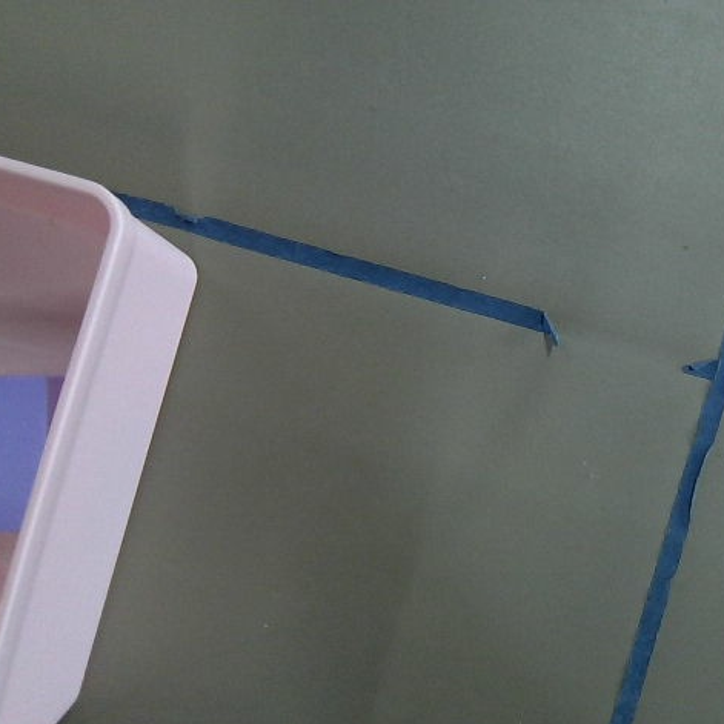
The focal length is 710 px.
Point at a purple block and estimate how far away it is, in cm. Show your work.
Location: (5, 411)
Opposite edges: (9, 377), (9, 531)
Span in the image = 531 - 377 = 154 px
True span ≈ 6.0 cm
Depth = focal length · true span / span in the image = 710 · 6.0 / 154 = 27.7 cm
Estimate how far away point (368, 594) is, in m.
0.34
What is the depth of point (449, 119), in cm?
33.8
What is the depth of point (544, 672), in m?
0.34
